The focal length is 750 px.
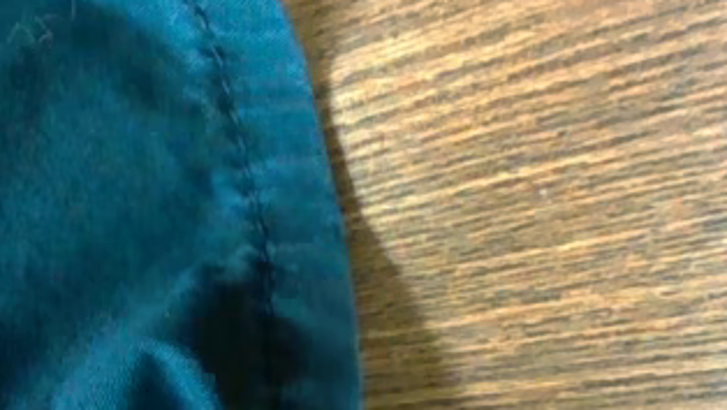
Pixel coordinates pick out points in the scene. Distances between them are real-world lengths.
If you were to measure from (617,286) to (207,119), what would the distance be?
5.2 centimetres

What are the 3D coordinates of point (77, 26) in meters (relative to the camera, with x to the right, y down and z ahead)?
(-0.037, -0.023, 0.095)

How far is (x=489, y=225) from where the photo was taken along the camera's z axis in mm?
89

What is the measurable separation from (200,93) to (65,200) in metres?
0.024

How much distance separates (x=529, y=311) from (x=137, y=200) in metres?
0.050

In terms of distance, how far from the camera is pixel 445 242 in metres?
0.090

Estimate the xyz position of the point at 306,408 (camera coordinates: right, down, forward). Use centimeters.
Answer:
(-0.7, 2.5, 9.0)

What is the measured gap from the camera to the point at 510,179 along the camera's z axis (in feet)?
0.288

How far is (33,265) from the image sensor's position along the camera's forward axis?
0.325 ft

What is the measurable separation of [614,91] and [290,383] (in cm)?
5.0

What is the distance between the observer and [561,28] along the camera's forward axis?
0.279 ft

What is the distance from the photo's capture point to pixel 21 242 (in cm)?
9.9

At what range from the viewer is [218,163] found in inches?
3.63

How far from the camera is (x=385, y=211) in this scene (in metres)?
0.091

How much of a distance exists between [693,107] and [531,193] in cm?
1.9

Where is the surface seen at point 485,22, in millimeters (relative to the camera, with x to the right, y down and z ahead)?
(13, -20, 87)

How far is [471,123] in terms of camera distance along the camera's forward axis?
3.47 inches
